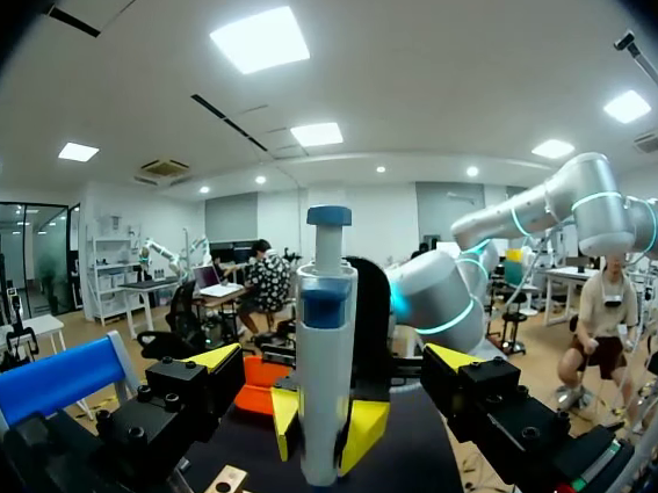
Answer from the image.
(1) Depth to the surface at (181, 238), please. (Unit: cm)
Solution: 522.4 centimeters
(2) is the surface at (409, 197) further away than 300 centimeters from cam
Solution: Yes
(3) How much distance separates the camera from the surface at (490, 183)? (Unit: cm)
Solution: 485.2 centimeters
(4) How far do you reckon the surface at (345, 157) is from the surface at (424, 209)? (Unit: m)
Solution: 2.387 meters
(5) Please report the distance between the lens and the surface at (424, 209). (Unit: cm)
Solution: 515.1 centimeters
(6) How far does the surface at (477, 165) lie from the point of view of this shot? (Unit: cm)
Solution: 370.9 centimeters
